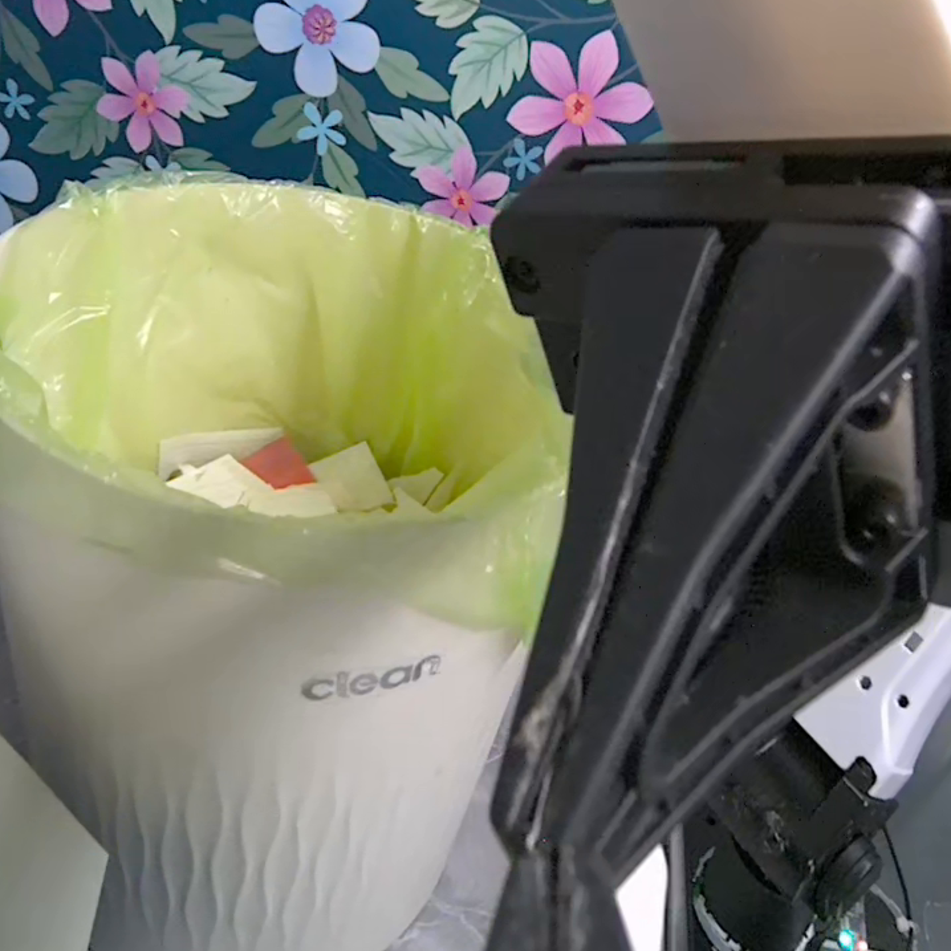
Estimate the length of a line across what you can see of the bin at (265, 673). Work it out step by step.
Actual span: about 36.3 cm
Edge pixels: (146, 180), (414, 915)
Span in the image = sqrt((414 - 146)^2 + (915 - 180)^2) = 782 px
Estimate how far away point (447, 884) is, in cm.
50.8
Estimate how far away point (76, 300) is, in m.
0.397
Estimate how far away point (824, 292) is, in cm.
11.5
